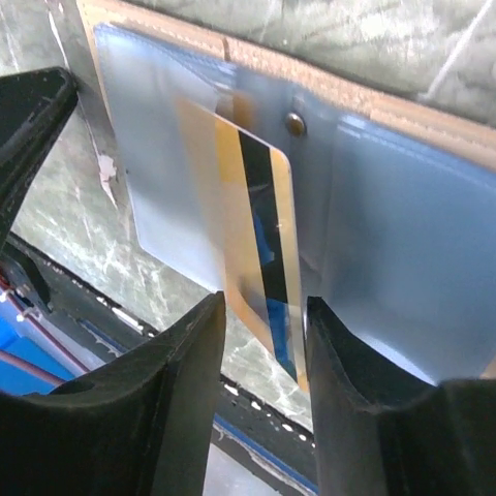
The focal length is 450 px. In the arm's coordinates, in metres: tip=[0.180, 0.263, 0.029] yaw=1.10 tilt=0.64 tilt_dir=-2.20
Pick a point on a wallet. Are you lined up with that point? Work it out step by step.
Wallet: pixel (471, 233)
Spot straight below the gripper: (263, 302)
Gap right in the picture ≈ 0.051 m
Gap up in the picture ≈ 0.050 m
Picture right, in the arm's axes = (cos(yaw), sin(yaw)) = (cos(1.10), sin(1.10)) = (0.454, 0.891)
Picture up, in the arm's axes = (-sin(yaw), cos(yaw)) = (-0.891, 0.454)
Move = gap right · picture right + gap up · picture up = 0.051 · (0.454, 0.891) + 0.050 · (-0.891, 0.454) = (-0.021, 0.068) m
Target = tip + move = (0.180, 0.263) + (-0.021, 0.068) = (0.159, 0.331) m
Distance to move = √((-0.021)² + 0.068²) = 0.071 m
Lined up (within 0.02 m)? 0.071 ≥ 0.02, so no
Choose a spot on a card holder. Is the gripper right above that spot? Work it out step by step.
Card holder: pixel (435, 243)
Spot straight below the gripper: (263, 302)
Gap right in the picture ≈ 0.044 m
Gap up in the picture ≈ 0.043 m
Picture right, in the arm's axes = (cos(yaw), sin(yaw)) = (cos(1.10), sin(1.10)) = (0.454, 0.891)
Picture up, in the arm's axes = (-sin(yaw), cos(yaw)) = (-0.891, 0.454)
Move = gap right · picture right + gap up · picture up = 0.044 · (0.454, 0.891) + 0.043 · (-0.891, 0.454) = (-0.018, 0.059) m
Target = tip + move = (0.180, 0.263) + (-0.018, 0.059) = (0.162, 0.322) m
Distance to move = √((-0.018)² + 0.059²) = 0.062 m
Lined up (within 0.02 m)? 0.062 ≥ 0.02, so no
